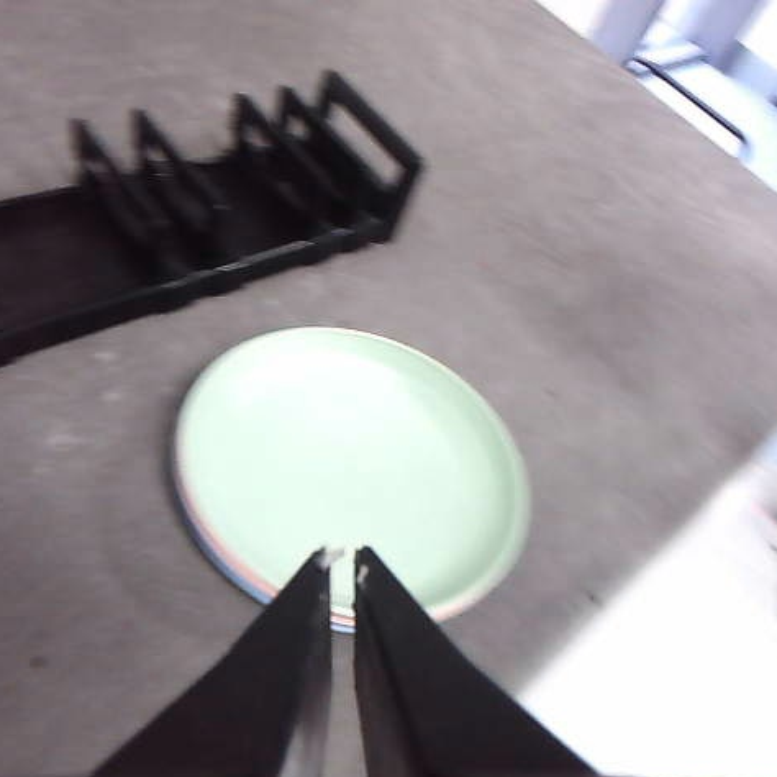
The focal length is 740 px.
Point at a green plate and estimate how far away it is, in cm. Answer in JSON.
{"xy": [351, 472], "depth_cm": 46.6}
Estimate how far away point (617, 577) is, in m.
0.483
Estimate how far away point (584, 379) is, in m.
0.590
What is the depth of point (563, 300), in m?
0.642
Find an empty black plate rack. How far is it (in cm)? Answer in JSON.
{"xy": [104, 245], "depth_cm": 52.0}
